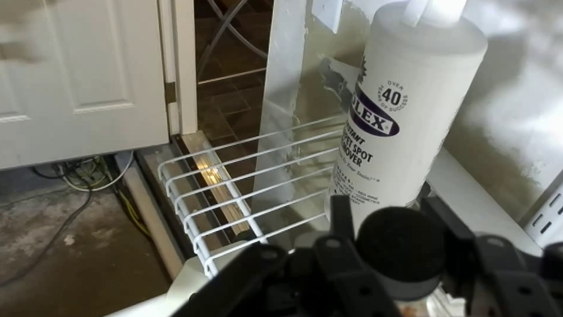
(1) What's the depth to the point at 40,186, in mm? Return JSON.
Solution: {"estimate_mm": 1822}
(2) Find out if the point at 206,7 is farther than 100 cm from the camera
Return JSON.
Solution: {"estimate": true}
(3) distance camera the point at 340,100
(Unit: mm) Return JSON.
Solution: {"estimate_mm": 543}
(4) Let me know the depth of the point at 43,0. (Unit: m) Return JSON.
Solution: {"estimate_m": 1.322}
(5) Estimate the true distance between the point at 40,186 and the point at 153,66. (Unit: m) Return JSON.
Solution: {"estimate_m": 0.704}
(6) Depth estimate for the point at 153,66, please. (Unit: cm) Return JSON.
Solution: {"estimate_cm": 162.4}
